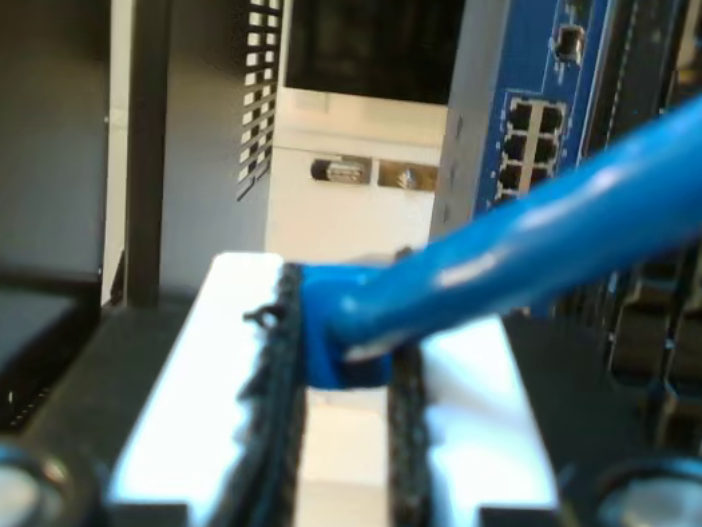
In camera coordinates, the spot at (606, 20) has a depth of 36.3 cm.
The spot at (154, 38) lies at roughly 37.5 cm from the camera.
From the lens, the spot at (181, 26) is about 40.0 cm away.
